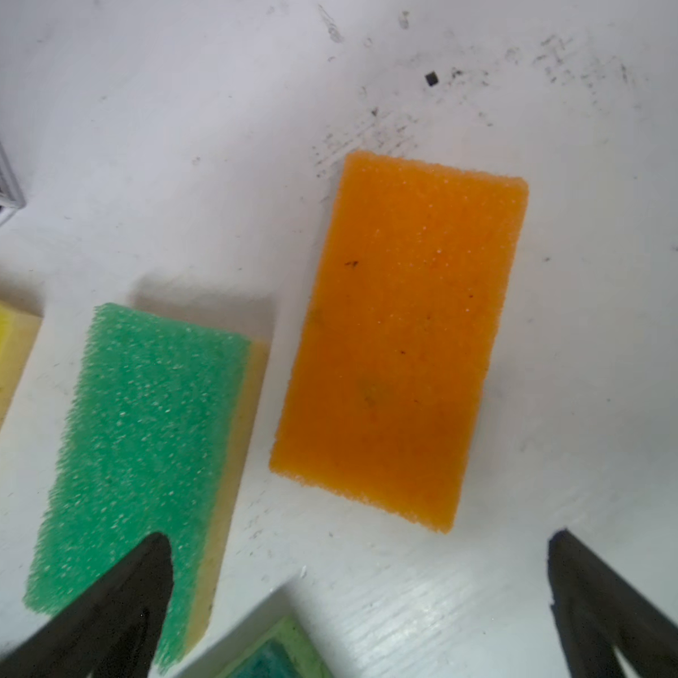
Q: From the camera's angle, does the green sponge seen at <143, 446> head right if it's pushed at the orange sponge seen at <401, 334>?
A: yes
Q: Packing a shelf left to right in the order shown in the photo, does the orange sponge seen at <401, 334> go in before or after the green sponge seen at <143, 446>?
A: after
